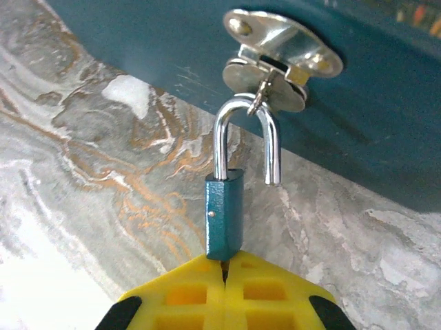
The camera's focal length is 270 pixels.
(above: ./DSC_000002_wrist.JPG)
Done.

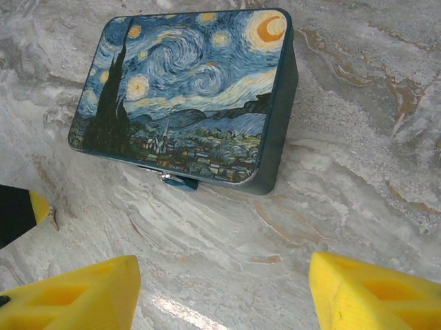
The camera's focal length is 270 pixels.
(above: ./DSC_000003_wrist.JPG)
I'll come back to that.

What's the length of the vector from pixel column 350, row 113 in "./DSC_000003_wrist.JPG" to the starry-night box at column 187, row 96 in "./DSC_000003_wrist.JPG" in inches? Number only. 5.4
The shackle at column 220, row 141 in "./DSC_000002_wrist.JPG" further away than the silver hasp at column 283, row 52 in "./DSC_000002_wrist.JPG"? yes
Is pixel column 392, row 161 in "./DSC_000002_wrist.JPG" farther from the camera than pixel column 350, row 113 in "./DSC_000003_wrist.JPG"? no
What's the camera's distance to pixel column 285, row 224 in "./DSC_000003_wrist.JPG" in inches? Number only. 8.9
